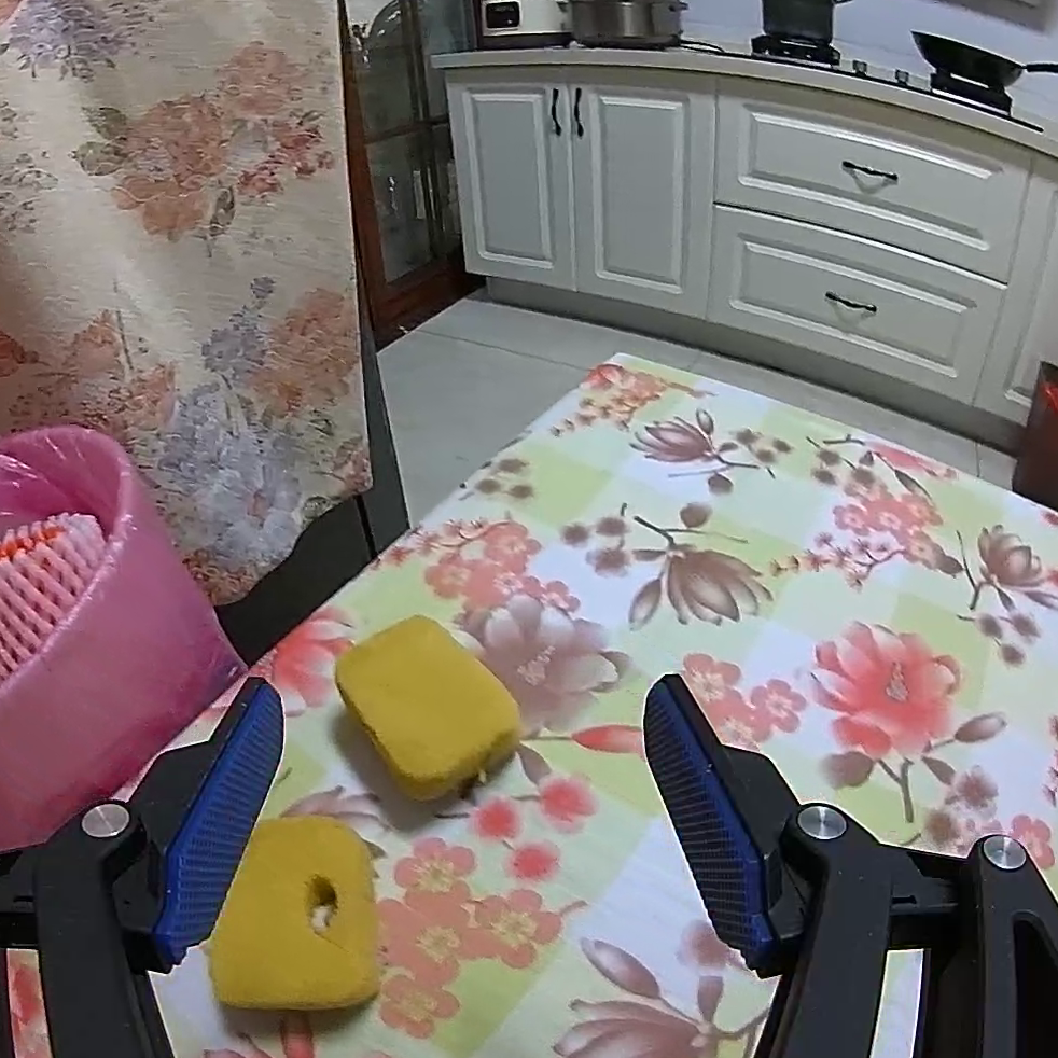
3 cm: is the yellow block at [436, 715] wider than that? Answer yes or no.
Yes
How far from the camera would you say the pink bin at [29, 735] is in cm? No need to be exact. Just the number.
21
